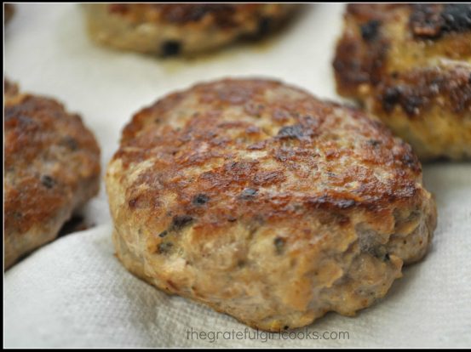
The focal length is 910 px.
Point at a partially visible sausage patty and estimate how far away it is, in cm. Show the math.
Position in the image: (267, 201)
Edges: (106, 176), (433, 229)
Size in the image = √((433 − 106)² + (229 − 176)²) = 331 px
Real size ≈ 7.2 cm
Depth = focal length × real size ÷ size in the image = 910 × 7.2 ÷ 331 = 19.8 cm
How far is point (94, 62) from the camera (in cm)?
28.6
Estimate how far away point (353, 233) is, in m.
0.190
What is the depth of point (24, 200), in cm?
21.8
